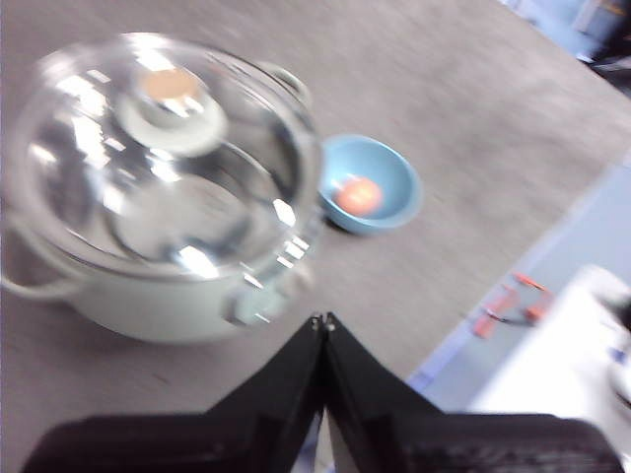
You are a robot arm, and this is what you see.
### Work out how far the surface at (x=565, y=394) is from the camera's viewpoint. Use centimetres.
46.7 cm

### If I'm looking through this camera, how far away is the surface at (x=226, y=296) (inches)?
13.0 in

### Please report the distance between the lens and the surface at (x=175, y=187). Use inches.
17.4 in

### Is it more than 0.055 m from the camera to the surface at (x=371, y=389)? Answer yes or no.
yes

